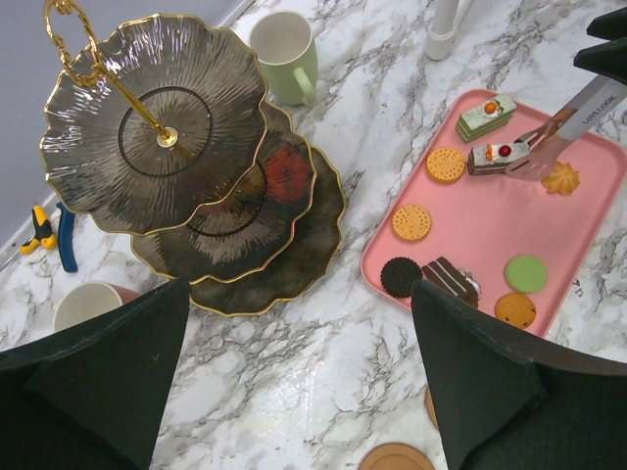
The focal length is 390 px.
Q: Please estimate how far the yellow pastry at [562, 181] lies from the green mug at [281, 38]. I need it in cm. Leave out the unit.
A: 39.7
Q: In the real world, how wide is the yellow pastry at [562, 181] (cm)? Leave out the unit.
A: 3.2
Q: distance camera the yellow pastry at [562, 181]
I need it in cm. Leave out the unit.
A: 46.5
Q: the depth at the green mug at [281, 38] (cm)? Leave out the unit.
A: 49.8
